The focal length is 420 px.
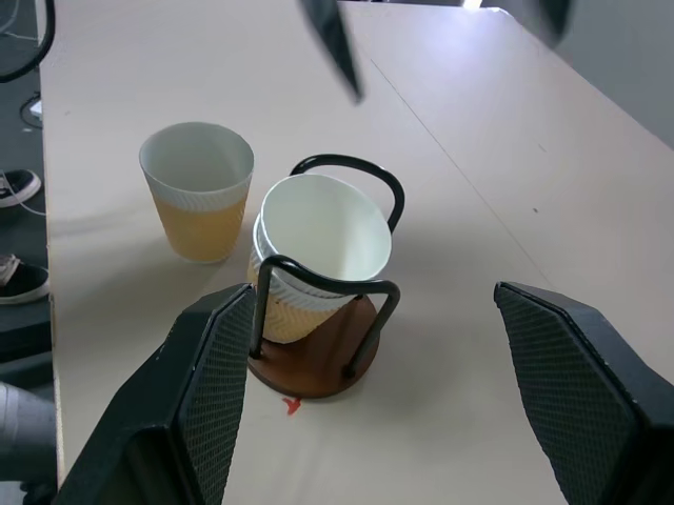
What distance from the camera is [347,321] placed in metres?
0.31

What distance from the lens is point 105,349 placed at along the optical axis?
269 mm

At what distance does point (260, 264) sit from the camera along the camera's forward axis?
220mm

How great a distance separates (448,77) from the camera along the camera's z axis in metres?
0.59

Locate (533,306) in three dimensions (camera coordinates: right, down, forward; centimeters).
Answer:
(4.2, 1.1, 8.6)

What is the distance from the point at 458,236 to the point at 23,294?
107.6 cm

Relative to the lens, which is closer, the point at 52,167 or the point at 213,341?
the point at 213,341

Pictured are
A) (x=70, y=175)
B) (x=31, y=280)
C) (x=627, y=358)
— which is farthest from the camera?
(x=31, y=280)

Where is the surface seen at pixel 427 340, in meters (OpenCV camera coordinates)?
(0.074, 0.068, 0.320)

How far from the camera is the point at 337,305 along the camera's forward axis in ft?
0.75

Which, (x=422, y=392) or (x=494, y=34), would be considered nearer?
(x=422, y=392)

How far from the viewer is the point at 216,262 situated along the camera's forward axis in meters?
0.33

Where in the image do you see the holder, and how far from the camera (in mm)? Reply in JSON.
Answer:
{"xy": [315, 362], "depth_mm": 285}

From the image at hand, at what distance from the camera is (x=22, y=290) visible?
101.0cm

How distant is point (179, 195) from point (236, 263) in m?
0.09

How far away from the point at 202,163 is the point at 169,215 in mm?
47

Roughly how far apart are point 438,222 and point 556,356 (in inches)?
13.30

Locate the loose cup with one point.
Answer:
(197,189)

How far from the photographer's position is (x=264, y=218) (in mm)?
216
